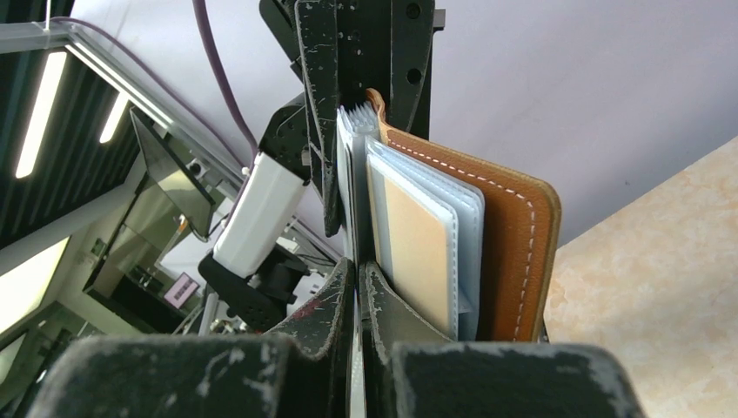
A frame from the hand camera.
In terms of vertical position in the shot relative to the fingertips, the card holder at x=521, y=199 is further up.
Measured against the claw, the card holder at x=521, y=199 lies right.
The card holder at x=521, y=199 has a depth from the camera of 76 mm.
